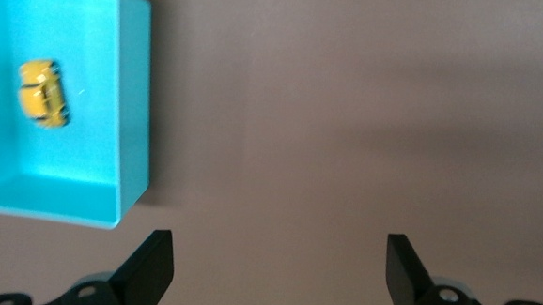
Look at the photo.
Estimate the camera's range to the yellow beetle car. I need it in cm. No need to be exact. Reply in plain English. Close to 53 cm.
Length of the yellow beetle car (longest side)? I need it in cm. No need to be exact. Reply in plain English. About 10 cm, I think.
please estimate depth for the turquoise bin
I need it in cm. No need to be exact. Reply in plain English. Estimated at 59 cm.
